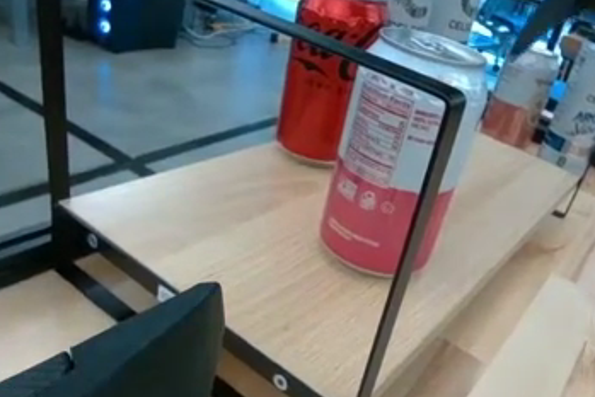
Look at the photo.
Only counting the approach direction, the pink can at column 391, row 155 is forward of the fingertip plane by 7.1 in.
